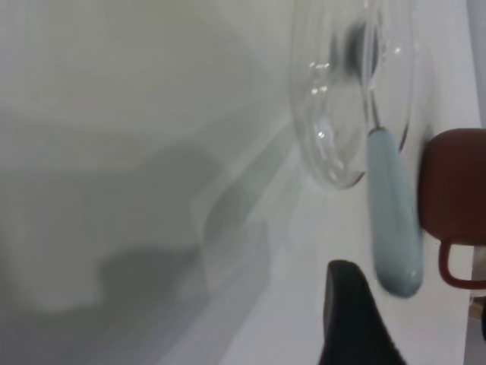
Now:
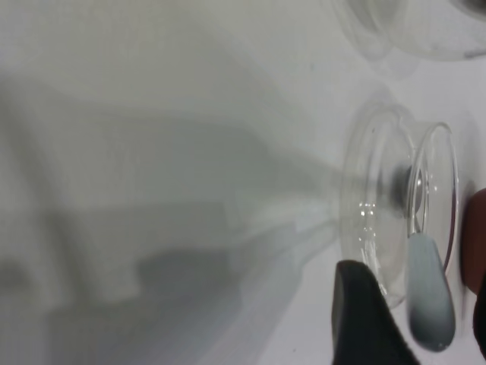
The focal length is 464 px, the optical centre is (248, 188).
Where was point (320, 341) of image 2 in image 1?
[290, 152]
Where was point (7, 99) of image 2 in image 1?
out of view
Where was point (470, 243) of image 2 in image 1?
[427, 173]
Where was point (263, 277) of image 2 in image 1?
[241, 32]
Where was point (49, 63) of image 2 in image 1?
out of view
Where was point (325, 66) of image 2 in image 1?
out of view
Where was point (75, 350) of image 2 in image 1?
out of view
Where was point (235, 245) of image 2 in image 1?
out of view
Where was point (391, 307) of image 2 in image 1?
[356, 177]
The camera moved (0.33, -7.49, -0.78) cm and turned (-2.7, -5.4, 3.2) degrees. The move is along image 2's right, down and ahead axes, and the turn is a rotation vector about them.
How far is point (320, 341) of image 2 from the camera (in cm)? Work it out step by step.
Match in image 1: (290, 152)
Lens distortion: small
With the camera's turn undone = (290, 152) rotated by (2.7, 5.4, -3.2) degrees = (332, 126)
Parallax in y = 126 - 341 = -215 px
Pixels from centre = 126 - 188 = -62 px
Depth = (focal length × move down - pixels from centre × move ahead) / parallax = (464 × (-7.49) - (-62) × (-0.78)) / (-215) = (-3475.36 - 48.36) / (-215) = -3523.72 / (-215) = 16.4 cm
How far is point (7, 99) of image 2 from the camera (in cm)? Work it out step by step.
Match in image 1: out of view, so can't triangulate
Depth ≈ 7.3 cm
